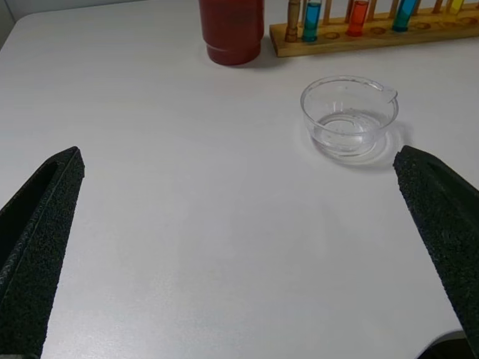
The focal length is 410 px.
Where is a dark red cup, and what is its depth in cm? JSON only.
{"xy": [231, 37], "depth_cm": 47.5}
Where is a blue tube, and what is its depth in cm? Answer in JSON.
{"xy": [312, 9], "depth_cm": 47.2}
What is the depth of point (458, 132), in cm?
38.7
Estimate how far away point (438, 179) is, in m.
0.104
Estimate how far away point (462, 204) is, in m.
0.094
